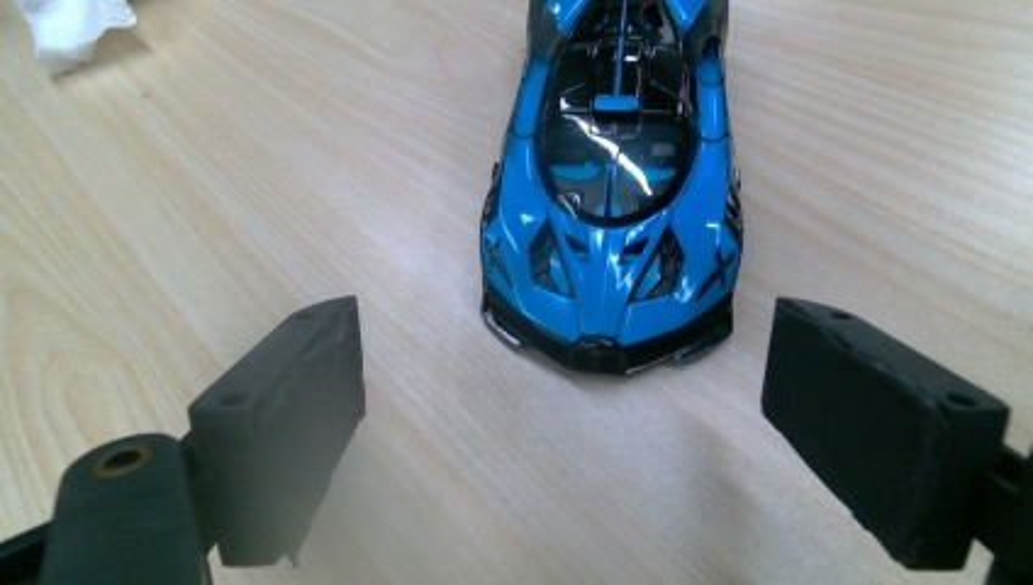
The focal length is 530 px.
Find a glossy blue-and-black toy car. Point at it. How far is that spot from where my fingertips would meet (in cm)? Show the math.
Where the fingertips would meet: at (557, 322), depth ≈ 11.2 cm
Glossy blue-and-black toy car: at (612, 223), depth ≈ 13.5 cm
Ahead = object depth − fingertip depth = 13.5 − 11.2 = 2.3 cm
Right of the fingertips ≈ 1.6 cm
Down from the fingertips ≈ -2.4 cm
Straight-line distance = √(ahead² + right² + down²) = √(2.3² + 1.6² + (-2.4)²) = 3.7 cm
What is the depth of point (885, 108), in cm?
17.3
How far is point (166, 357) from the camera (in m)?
0.160
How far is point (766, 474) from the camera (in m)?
0.123
